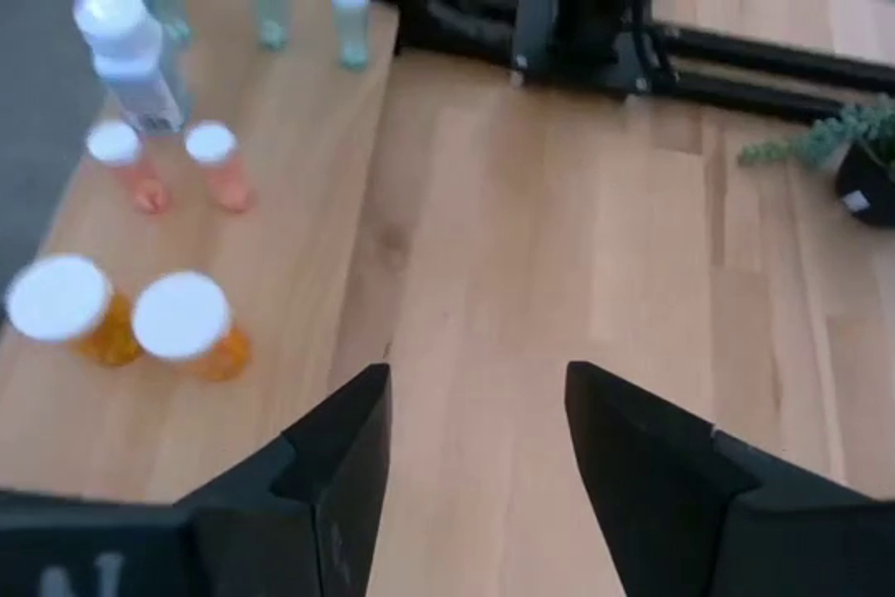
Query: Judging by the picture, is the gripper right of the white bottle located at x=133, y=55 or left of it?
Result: right
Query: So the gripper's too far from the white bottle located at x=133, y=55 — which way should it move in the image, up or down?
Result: up
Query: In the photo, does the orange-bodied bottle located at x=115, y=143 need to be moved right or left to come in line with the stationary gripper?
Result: right
